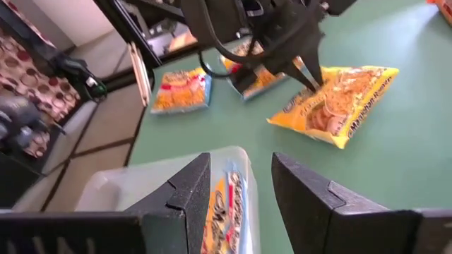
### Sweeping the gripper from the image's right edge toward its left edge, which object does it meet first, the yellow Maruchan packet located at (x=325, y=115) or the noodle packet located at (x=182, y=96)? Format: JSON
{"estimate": "the yellow Maruchan packet"}

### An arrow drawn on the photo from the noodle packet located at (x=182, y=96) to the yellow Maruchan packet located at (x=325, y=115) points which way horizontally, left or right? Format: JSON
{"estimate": "right"}

